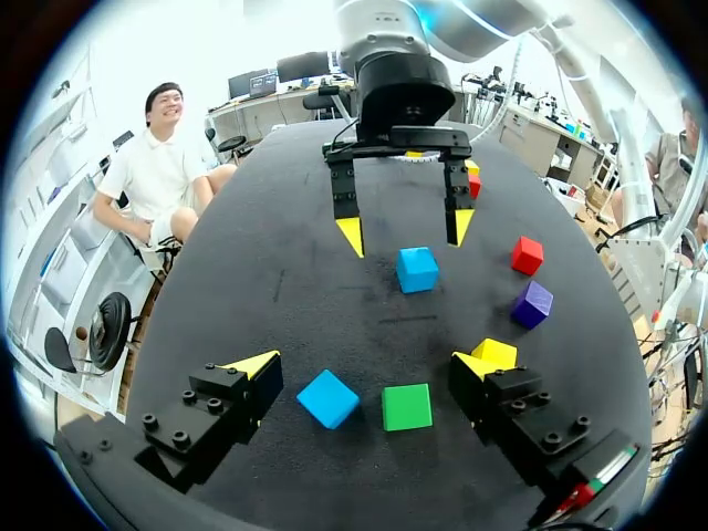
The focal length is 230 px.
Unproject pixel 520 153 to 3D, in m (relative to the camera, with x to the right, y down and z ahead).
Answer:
(1.290, -0.975, 1.433)

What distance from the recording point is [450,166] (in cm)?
18.9

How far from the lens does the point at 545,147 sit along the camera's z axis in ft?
4.310

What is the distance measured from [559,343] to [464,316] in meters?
0.120

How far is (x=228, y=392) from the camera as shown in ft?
0.191

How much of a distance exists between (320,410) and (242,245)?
8.89 inches

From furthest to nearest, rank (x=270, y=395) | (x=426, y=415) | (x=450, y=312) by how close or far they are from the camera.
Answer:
(x=450, y=312) > (x=426, y=415) > (x=270, y=395)

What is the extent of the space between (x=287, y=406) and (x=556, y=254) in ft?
1.227

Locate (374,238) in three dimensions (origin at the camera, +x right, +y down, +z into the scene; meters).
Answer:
(0.011, -0.038, 0.269)

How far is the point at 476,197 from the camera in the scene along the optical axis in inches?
12.56

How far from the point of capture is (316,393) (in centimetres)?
13.8

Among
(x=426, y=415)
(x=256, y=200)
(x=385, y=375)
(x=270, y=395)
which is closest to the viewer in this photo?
(x=270, y=395)

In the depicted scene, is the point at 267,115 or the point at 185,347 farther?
the point at 267,115

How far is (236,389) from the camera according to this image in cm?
6.1

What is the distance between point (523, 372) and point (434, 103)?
16.9 centimetres

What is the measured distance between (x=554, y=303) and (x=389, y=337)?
20.1cm

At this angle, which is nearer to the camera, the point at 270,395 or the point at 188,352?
the point at 270,395

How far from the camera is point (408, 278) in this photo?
0.666 ft

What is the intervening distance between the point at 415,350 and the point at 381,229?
15.2cm

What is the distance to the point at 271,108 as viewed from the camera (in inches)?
87.52

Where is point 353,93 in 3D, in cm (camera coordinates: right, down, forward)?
(-11.1, -174.6, 180.9)

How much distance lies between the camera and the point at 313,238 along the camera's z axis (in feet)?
0.891
